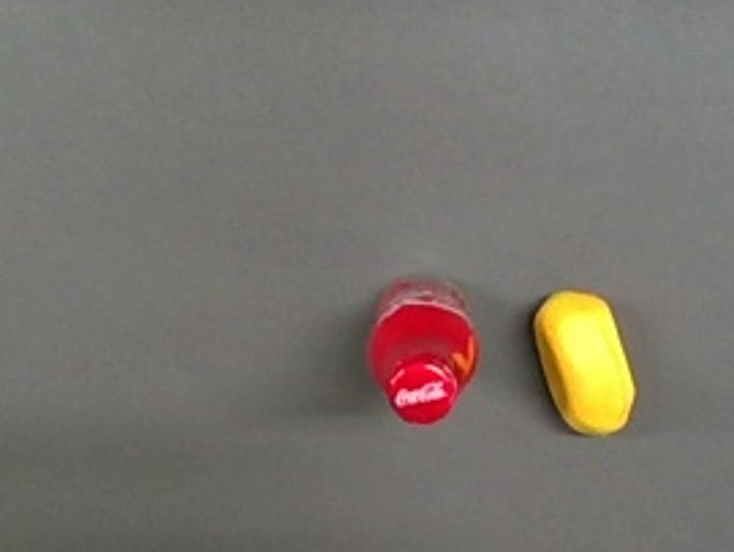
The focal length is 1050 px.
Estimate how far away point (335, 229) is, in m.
0.59
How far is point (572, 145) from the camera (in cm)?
58.1
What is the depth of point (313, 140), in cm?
58.1
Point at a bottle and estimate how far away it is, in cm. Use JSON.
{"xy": [420, 341], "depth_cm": 45.8}
